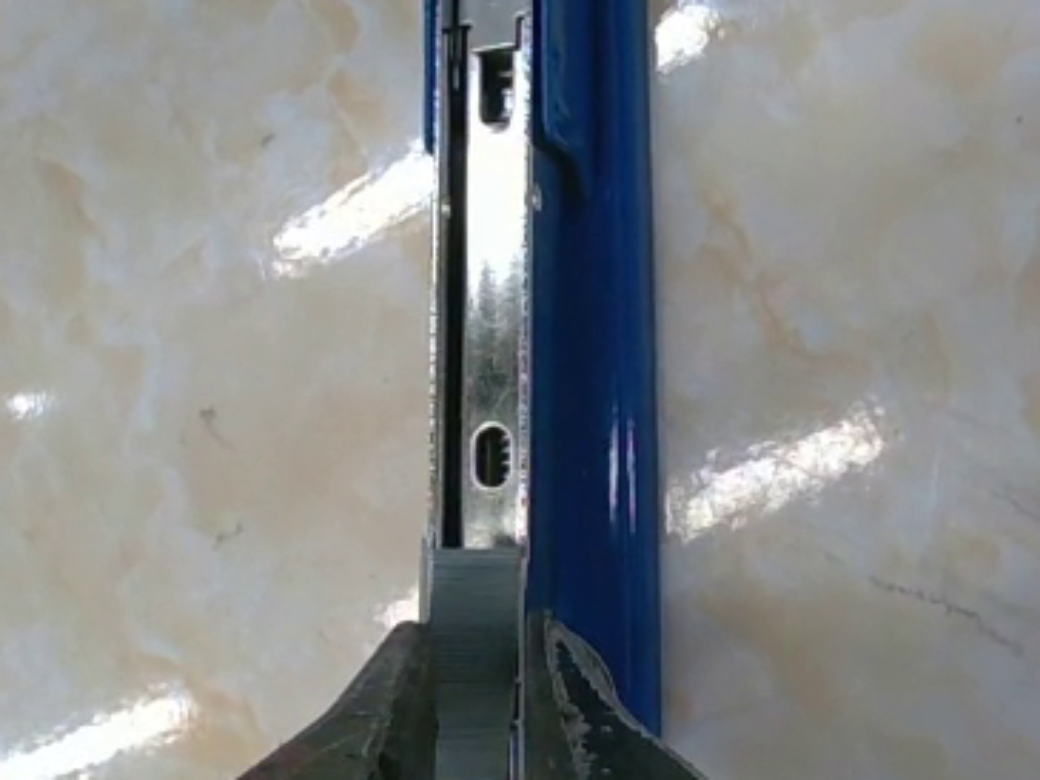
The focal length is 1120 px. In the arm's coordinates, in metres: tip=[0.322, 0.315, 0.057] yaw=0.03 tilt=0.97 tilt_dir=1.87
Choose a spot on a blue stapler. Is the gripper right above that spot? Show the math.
Blue stapler: pixel (545, 513)
Spot straight below the gripper: (482, 647)
Offset right in the picture ≈ 0.004 m
Offset up in the picture ≈ 0.018 m
Picture right, in the arm's axes = (cos(yaw), sin(yaw)) = (cos(0.03), sin(0.03)) = (1.000, 0.030)
Picture up, in the arm's axes = (-sin(yaw), cos(yaw)) = (-0.030, 1.000)
Move = offset right × picture right + offset up × picture up = 0.004 × (1.000, 0.030) + 0.018 × (-0.030, 1.000) = (0.003, 0.018) m
New position = tip + move = (0.322, 0.315) + (0.003, 0.018) = (0.325, 0.333) m
Distance to move = √(0.003² + 0.018²) = 0.018 m
Lined up (within 0.02 m)? 0.018 < 0.02, so yes
